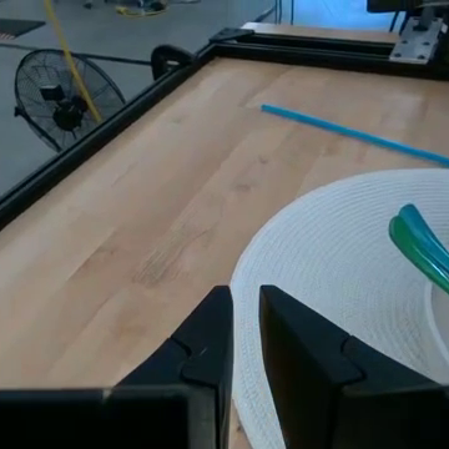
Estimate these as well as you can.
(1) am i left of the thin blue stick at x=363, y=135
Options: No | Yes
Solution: Yes
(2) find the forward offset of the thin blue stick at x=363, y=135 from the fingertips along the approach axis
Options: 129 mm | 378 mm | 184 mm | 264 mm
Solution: 378 mm
